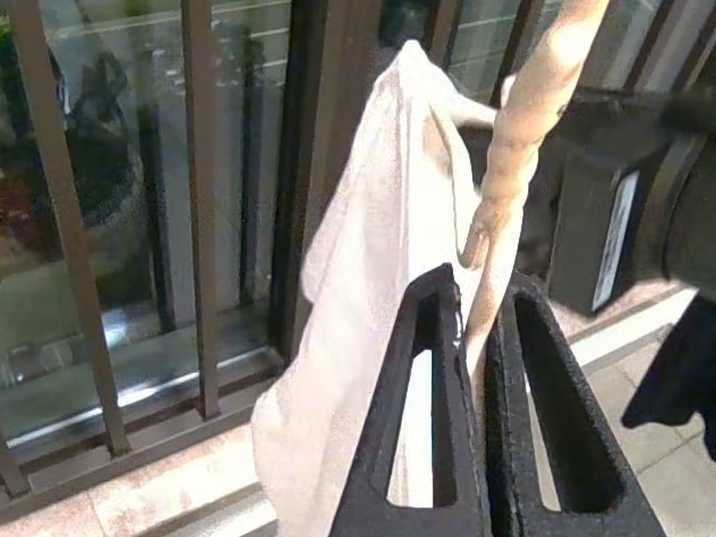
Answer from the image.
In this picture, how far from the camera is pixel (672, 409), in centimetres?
82.8
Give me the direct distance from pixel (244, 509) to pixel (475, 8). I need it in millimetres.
764
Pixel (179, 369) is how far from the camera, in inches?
39.4
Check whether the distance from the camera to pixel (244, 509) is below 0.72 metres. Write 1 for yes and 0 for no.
0
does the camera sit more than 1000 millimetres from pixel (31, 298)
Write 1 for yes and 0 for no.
0
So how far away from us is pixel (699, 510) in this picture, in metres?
1.286
